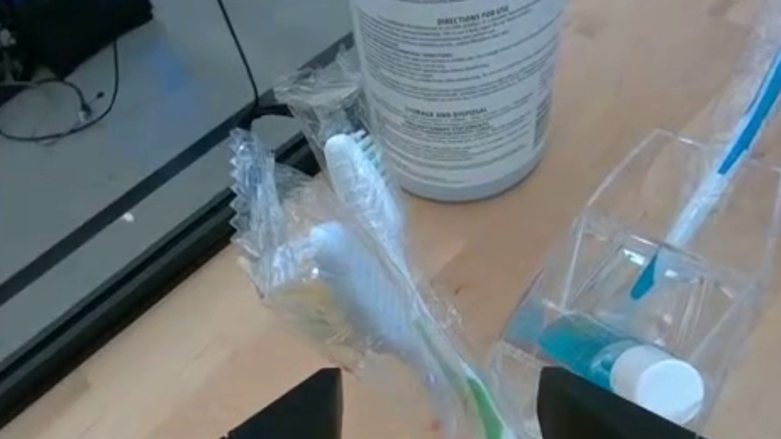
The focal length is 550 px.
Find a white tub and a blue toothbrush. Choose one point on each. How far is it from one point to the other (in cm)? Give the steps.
White tub: at (454, 82), depth ≈ 25.5 cm
Blue toothbrush: at (764, 92), depth ≈ 20.5 cm
Gap across the image ≈ 11.3 cm
Depth gap = 25.5 - 20.5 = 5.0 cm
Total distance = √(gap across the image² + depth gap²) = √(11.3² + 5.0²) = 12.4 cm
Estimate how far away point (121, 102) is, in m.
1.868
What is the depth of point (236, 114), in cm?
174.6
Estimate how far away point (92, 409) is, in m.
0.287
